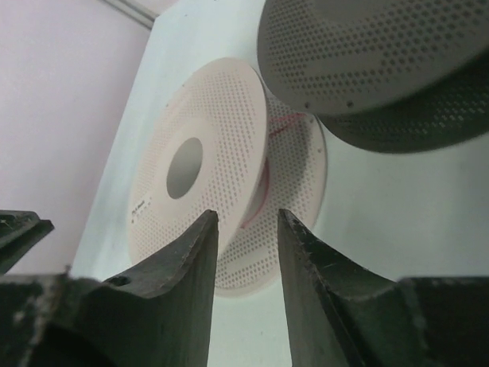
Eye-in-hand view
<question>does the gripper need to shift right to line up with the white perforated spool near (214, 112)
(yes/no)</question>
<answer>No</answer>
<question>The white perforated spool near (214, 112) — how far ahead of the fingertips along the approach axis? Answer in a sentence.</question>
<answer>To be level with the white perforated spool near (214, 112), the gripper must still advance 13.3 centimetres.</answer>
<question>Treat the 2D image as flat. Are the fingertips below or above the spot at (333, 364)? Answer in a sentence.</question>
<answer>In the 2D image, the fingertips are above the spot at (333, 364).</answer>
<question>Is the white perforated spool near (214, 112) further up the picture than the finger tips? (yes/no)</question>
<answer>Yes.</answer>
